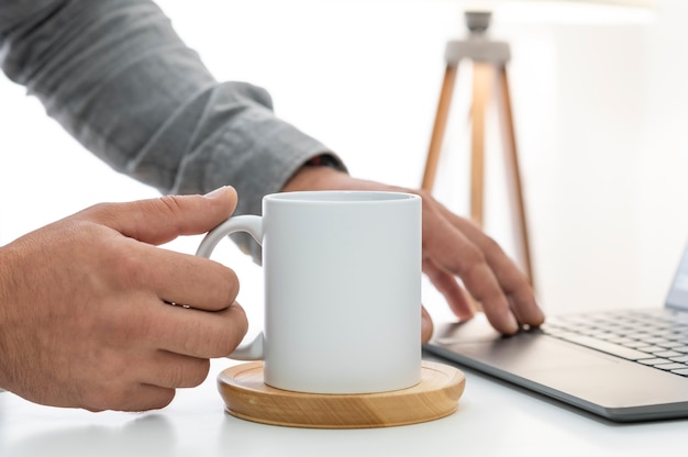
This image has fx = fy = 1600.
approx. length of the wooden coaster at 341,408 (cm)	11.6
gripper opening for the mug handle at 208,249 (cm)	3.4
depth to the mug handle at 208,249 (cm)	82.3
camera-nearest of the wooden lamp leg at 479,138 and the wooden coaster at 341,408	wooden coaster
